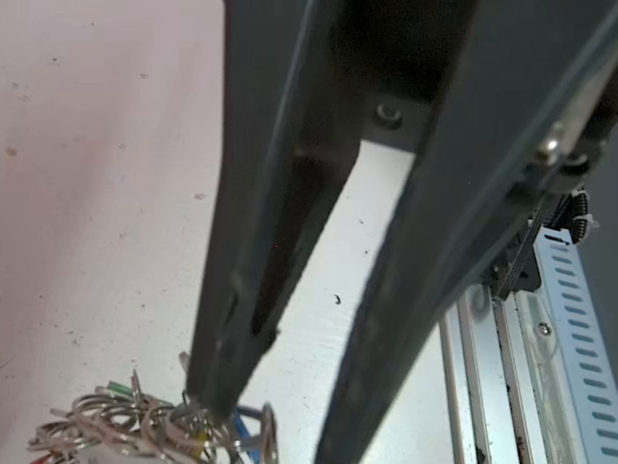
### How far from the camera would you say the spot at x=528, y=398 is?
0.369 m

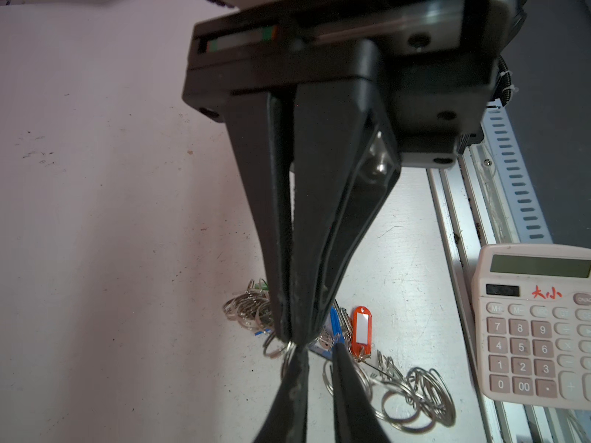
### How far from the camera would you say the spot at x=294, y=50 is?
0.070 m

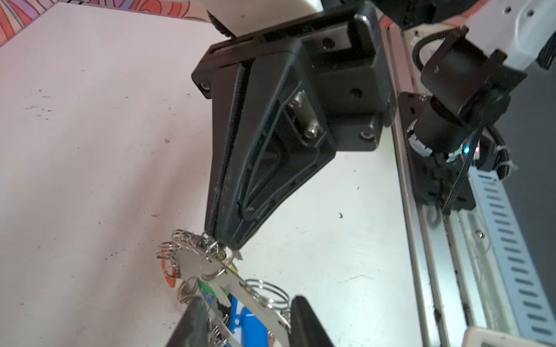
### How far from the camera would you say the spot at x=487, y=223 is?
0.387 m

